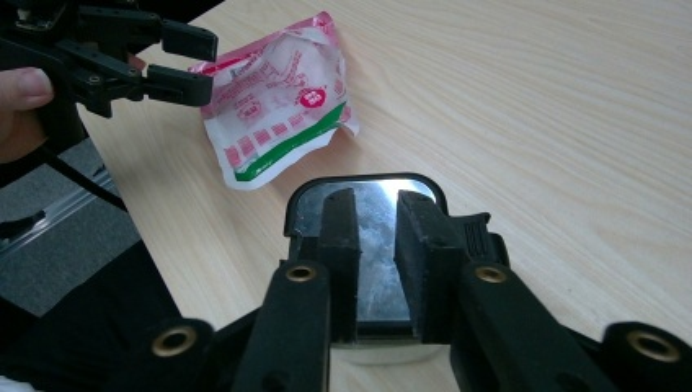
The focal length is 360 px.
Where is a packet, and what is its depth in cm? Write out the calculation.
Position in the image: (275, 113)
Edge pixels: (207, 134), (342, 78)
Span in the image = √((342 - 207)² + (134 - 78)²) = 146 px
Physical span ≈ 11.2 cm
Depth = focal length · physical span / span in the image = 360 · 11.2 / 146 = 27.6 cm
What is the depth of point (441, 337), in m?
0.080
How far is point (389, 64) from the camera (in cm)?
34.1
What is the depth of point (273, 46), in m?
0.313
